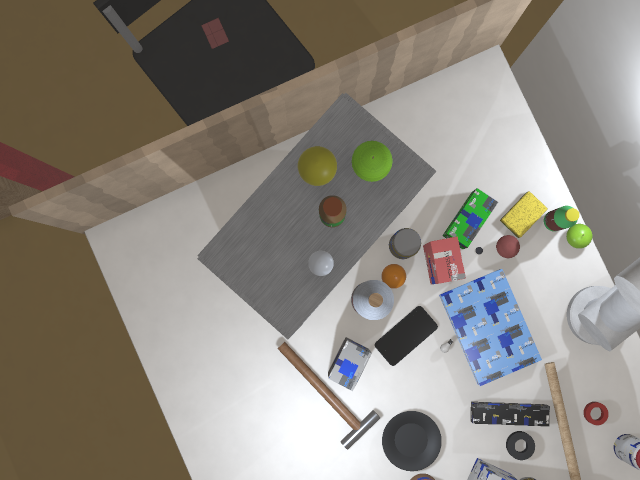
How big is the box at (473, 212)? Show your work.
Actual span ≈ 12.2 cm
Opposite edges: (458, 236), (486, 194)
Span in pixels = √((486 - 458)² + (236 - 194)²) = 50 px
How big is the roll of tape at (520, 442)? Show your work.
Actual span ≈ 6.7 cm
Opposite edges: (520, 431), (520, 459)
Span in pixels = 459 - 431 = 28 px
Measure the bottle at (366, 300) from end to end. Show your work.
Actual span ≈ 9.1 cm
Opposite edges: (351, 300), (393, 300)
Span in pixels = 393 - 351 = 42 px
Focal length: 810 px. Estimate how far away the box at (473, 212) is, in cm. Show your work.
Depth = focal length × actual span / span in pixels = 810 × 12.2 / 50 = 197.6 cm
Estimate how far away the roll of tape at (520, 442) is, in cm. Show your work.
Depth = focal length × actual span / span in pixels = 810 × 6.7 / 28 = 193.8 cm
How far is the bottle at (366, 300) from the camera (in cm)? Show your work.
Depth = focal length × actual span / span in pixels = 810 × 9.1 / 42 = 175.5 cm
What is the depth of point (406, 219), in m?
2.00
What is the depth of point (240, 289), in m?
1.38
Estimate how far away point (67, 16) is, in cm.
300.7
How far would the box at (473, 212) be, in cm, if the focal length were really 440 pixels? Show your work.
Depth = focal length × actual span / span in pixels = 440 × 12.2 / 50 = 107.4 cm
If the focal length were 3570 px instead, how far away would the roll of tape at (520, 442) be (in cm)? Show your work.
Depth = focal length × actual span / span in pixels = 3570 × 6.7 / 28 = 854.2 cm
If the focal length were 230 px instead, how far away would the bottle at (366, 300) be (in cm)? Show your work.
Depth = focal length × actual span / span in pixels = 230 × 9.1 / 42 = 49.8 cm
